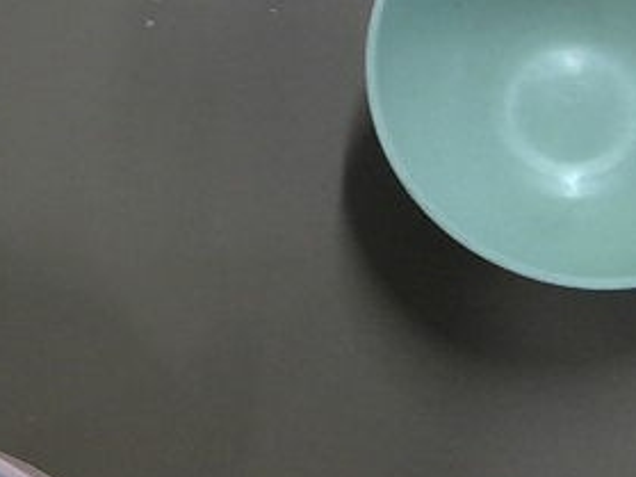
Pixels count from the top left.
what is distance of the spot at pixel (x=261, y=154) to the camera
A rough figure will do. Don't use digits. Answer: thirty-seven centimetres
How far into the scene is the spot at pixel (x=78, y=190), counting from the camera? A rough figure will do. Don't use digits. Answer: thirty-eight centimetres
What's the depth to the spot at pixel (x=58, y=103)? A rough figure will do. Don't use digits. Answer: thirty-eight centimetres
